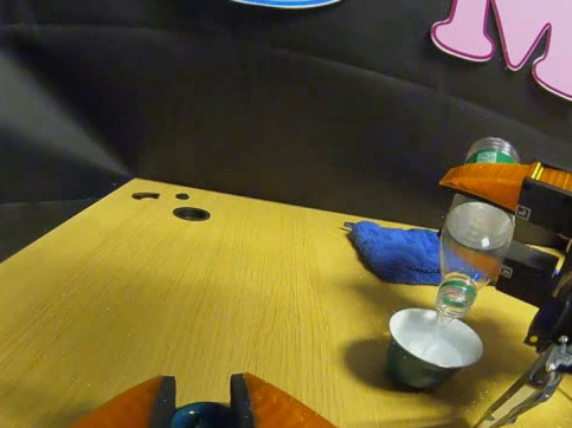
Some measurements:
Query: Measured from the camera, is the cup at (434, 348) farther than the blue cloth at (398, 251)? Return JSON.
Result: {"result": false}
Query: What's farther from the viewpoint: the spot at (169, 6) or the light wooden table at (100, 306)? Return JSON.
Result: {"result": "spot at (169, 6)"}
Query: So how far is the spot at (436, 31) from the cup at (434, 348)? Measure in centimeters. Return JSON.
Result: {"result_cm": 51.0}
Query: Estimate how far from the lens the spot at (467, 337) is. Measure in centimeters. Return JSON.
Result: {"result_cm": 27.1}
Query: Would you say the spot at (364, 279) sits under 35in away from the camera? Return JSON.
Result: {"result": true}
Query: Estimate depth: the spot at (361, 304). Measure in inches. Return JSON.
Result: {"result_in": 15.9}
